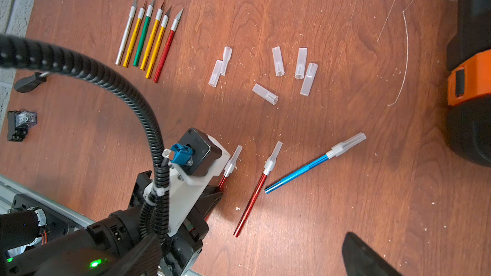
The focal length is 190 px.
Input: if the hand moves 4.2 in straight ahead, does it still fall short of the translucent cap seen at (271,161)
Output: Yep
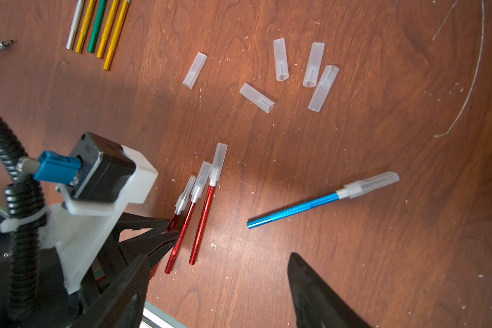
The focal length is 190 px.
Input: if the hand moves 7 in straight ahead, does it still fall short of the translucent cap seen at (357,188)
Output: Nope
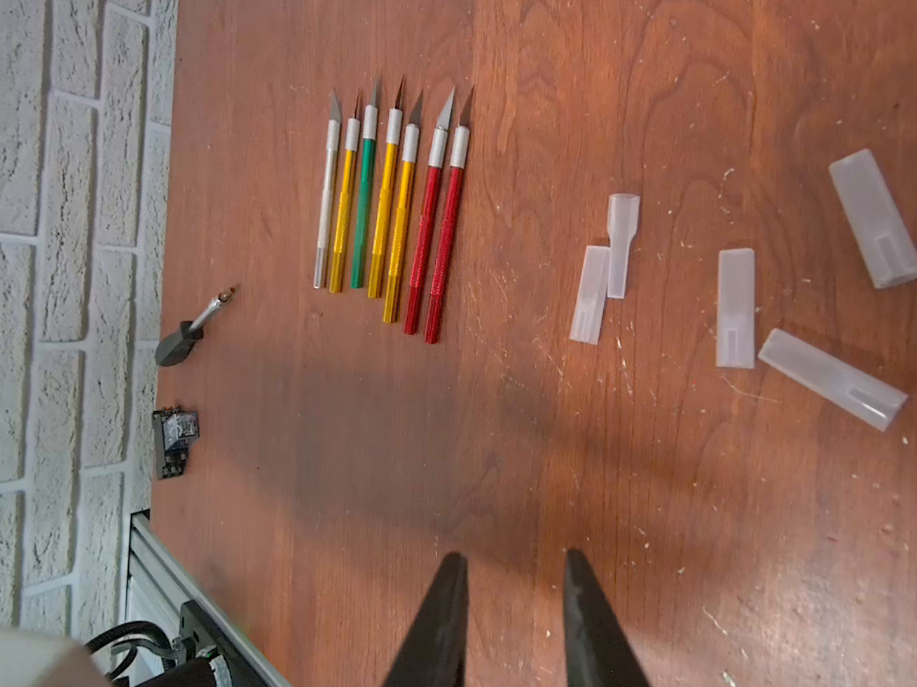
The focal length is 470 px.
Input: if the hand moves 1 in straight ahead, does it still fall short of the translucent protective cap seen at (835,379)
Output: Yep
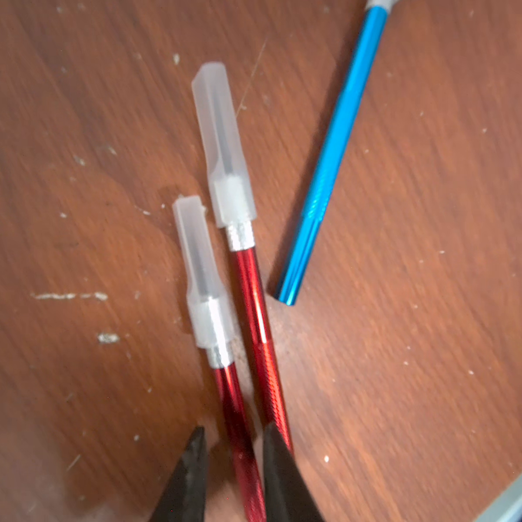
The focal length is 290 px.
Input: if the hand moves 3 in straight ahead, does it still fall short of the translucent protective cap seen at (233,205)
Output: Nope
